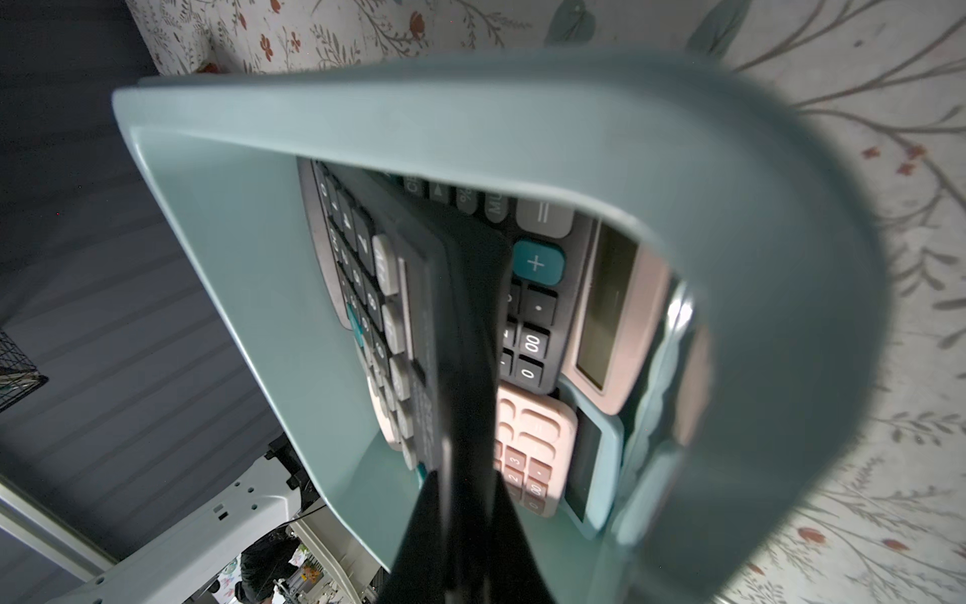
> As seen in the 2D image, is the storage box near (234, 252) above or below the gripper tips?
Above.
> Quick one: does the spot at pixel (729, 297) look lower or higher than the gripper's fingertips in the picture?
Higher.
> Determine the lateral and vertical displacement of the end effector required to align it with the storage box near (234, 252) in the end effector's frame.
Left: 0.117 metres, then up: 0.031 metres.
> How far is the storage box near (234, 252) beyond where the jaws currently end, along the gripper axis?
About 0.096 metres.
